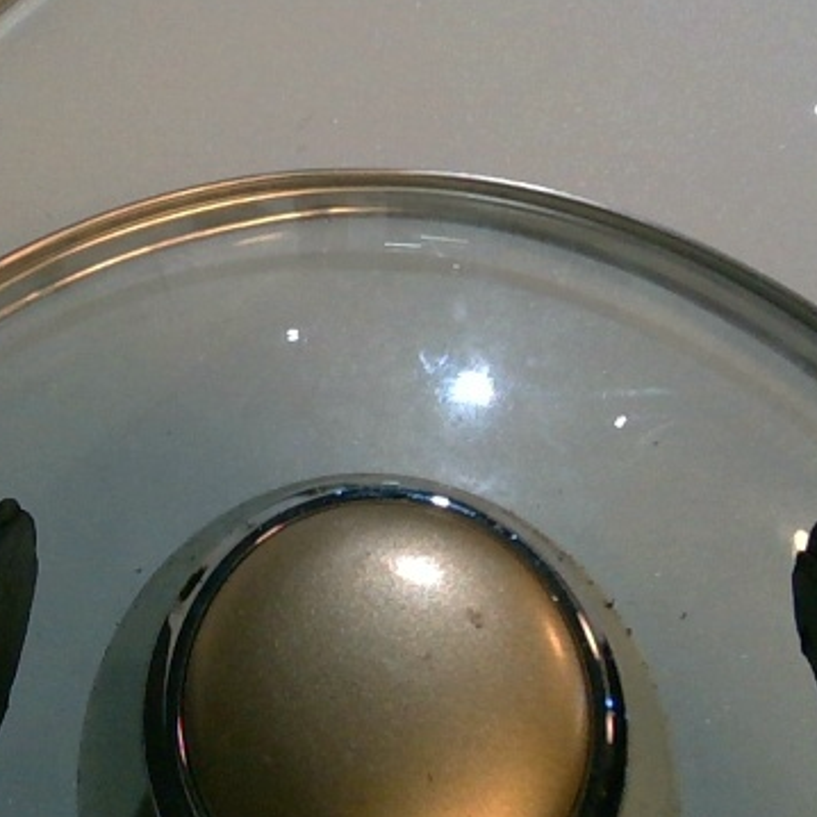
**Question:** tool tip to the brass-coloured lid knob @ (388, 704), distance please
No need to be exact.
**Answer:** The straight-line distance between the gripper tips and the brass-coloured lid knob @ (388, 704) is 1 inch.

